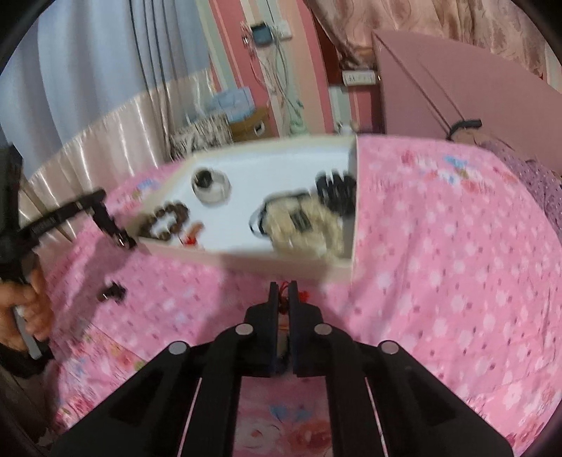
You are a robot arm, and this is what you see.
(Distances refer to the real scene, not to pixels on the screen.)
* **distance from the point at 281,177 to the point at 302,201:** 0.107 meters
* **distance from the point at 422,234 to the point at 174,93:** 0.952 meters
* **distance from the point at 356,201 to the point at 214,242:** 0.169 meters
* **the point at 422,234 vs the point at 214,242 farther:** the point at 214,242
